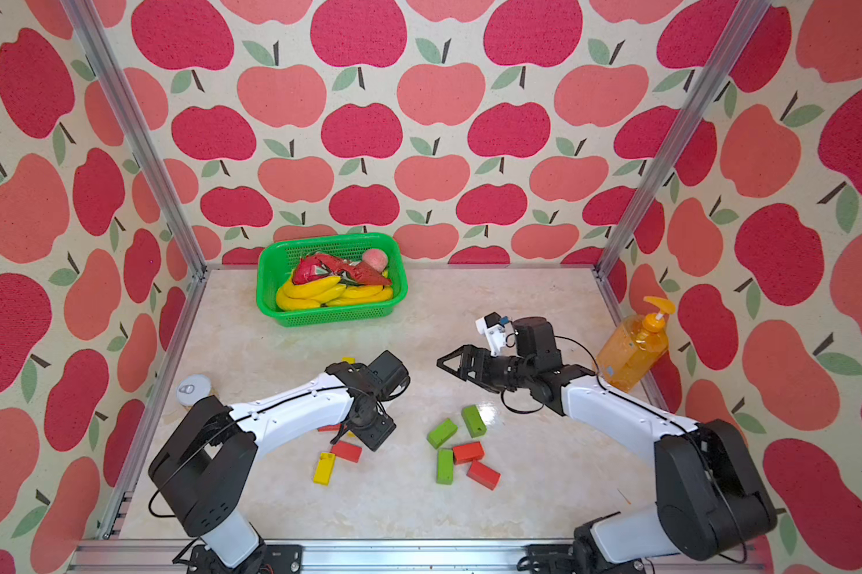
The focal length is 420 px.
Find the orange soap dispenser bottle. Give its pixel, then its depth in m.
(629, 353), 0.873 m
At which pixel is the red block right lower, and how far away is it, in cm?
(481, 474), 84.6 cm
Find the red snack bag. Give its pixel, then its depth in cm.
(315, 266), 110.9 cm
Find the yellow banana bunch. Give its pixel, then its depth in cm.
(309, 295), 107.3 cm
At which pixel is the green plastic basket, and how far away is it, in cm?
(276, 258), 115.2 cm
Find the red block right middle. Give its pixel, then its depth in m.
(473, 450), 0.879 m
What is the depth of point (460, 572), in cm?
76.2
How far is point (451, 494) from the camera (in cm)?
84.0
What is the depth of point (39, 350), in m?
0.67
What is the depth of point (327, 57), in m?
0.86
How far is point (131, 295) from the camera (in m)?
0.93
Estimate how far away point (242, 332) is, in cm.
109.6
